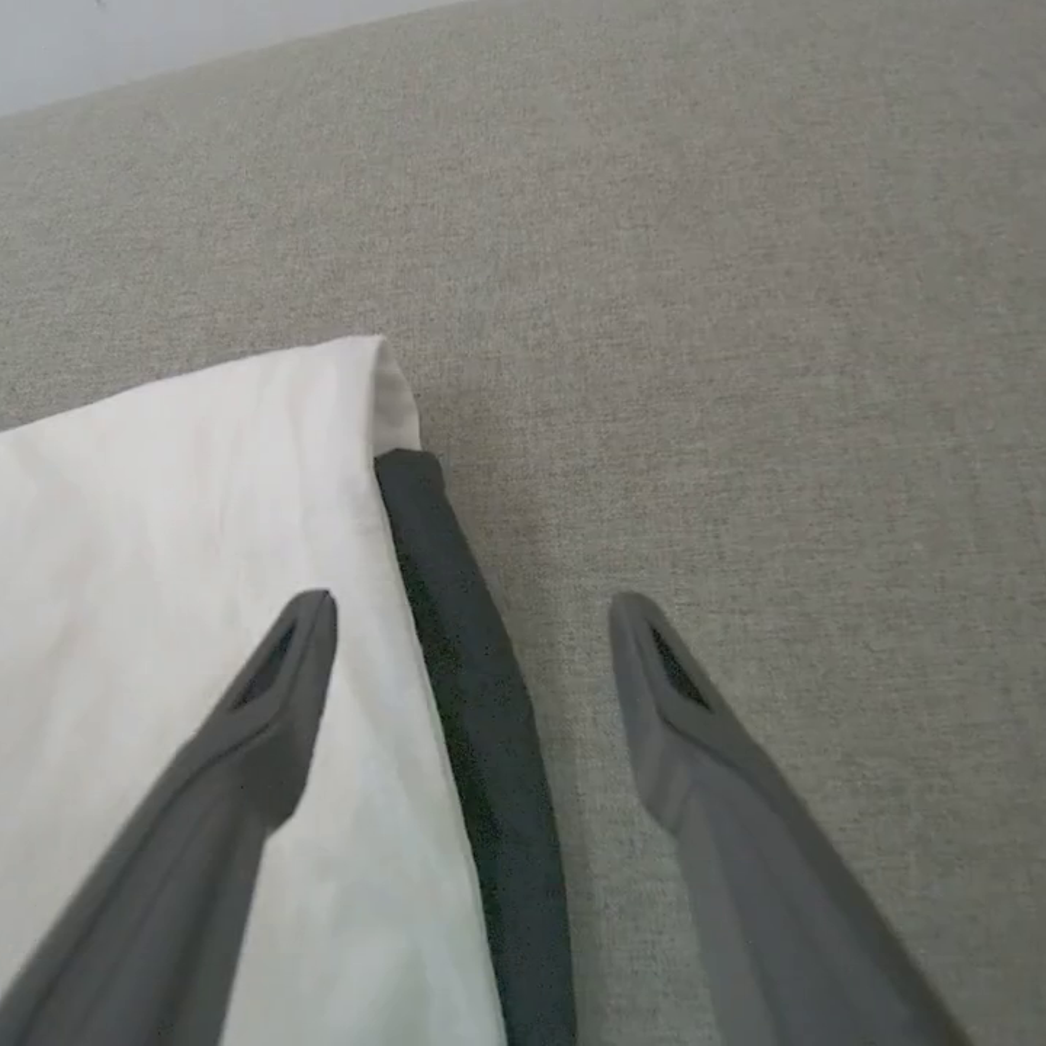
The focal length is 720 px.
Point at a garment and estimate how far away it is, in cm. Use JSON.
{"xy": [481, 695], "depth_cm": 15.7}
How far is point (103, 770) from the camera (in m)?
0.18
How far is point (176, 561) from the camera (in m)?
0.20
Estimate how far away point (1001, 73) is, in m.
0.24
